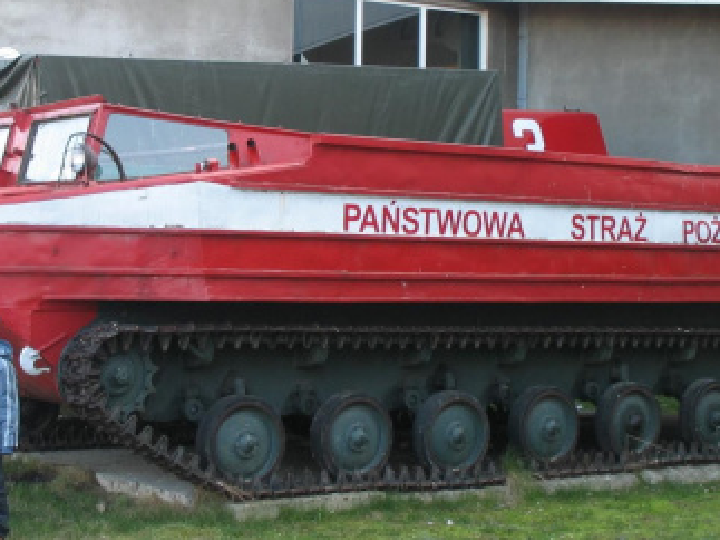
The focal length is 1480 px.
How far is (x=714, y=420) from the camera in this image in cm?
1121

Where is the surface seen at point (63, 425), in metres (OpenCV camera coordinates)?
(-2.18, 1.14, 10.90)

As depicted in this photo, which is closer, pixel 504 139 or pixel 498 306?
pixel 498 306

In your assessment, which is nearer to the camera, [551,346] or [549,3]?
[551,346]

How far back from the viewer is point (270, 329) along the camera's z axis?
8653 mm

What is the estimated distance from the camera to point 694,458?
1073 cm

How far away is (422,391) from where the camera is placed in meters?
9.70

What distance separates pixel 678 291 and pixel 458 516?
2.66 metres

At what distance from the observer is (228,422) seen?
862cm

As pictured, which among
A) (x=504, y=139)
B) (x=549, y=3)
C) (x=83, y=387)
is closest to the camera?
(x=83, y=387)

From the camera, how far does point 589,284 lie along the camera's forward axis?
391 inches

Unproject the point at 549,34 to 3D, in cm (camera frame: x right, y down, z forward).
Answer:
(229, -284, 1786)

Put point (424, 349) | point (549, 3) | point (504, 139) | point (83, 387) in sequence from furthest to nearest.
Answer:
point (549, 3), point (504, 139), point (424, 349), point (83, 387)

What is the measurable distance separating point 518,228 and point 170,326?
2.47m

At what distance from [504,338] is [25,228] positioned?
3.39 metres

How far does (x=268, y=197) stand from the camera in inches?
331

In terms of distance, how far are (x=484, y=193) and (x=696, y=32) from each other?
8.78 metres

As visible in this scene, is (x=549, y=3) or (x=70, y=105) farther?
(x=549, y=3)

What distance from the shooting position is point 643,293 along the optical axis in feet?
33.5

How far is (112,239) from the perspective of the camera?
8061 mm

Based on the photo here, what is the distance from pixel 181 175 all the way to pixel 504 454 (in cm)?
312

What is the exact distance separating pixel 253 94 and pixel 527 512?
341 cm

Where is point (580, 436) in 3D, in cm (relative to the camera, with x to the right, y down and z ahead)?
(170, 128, 1162)
